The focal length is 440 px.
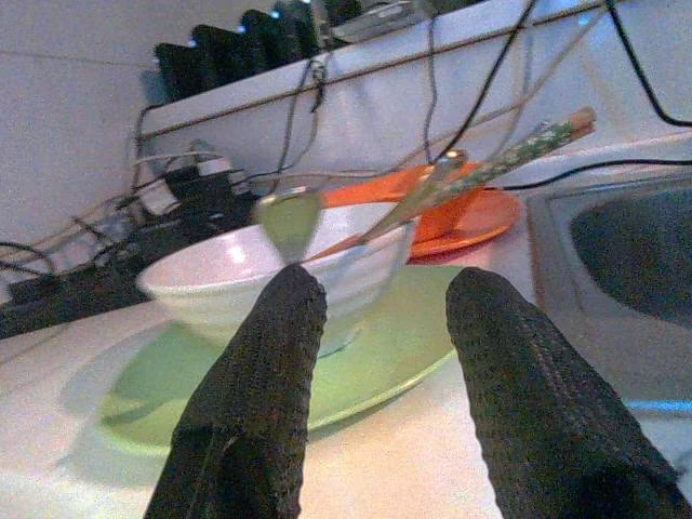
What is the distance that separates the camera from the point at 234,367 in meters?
0.068

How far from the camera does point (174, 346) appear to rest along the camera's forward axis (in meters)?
0.280

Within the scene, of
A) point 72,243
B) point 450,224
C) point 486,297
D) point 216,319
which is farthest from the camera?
point 72,243

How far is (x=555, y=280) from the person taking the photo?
0.949 ft

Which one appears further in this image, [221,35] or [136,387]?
[221,35]

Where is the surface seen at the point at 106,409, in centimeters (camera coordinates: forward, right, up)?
(21.8, -12.4, -7.6)

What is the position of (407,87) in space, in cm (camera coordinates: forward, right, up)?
(58.9, 7.8, 23.7)

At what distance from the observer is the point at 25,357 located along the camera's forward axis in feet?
1.276

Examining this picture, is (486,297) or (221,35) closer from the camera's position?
(486,297)

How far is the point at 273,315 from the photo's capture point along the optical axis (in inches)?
3.14

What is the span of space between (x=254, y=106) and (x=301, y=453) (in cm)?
68.0

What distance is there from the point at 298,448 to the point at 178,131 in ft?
2.564

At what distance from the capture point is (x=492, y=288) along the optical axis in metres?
0.086

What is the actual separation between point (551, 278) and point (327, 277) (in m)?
0.181

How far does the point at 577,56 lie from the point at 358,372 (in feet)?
1.623

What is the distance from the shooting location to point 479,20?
1.704 ft

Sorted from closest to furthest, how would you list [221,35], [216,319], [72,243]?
[216,319], [72,243], [221,35]

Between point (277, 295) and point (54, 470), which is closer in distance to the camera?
point (277, 295)

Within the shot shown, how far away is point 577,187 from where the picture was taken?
50.8 centimetres

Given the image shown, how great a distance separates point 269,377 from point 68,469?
0.695ft

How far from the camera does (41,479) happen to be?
213 mm

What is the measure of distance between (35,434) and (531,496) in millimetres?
294

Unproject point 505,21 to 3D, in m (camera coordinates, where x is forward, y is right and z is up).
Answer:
(0.507, 0.184, 0.283)
